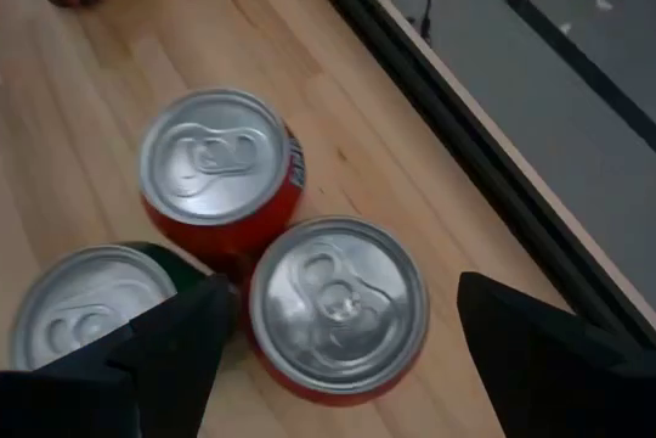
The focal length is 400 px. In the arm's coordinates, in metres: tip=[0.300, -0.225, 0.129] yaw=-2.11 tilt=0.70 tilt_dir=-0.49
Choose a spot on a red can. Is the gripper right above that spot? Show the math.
Red can: pixel (333, 304)
Spot straight below the gripper: (334, 299)
Gap right in the picture ≈ 0.000 m
Gap up in the picture ≈ -0.001 m
Picture right, in the arm's axes = (cos(yaw), sin(yaw)) = (cos(-2.11), sin(-2.11)) = (-0.513, -0.858)
Picture up, in the arm's axes = (-sin(yaw), cos(yaw)) = (0.858, -0.513)
Move = gap right · picture right + gap up · picture up = 0.000 · (-0.513, -0.858) + (-0.001) · (0.858, -0.513) = (-0.001, 0.001) m
Target = tip + move = (0.300, -0.225) + (-0.001, 0.001) = (0.299, -0.224) m
Distance to move = √((-0.001)² + 0.001²) = 0.001 m
Lined up (within 0.02 m)? 0.001 < 0.02, so yes
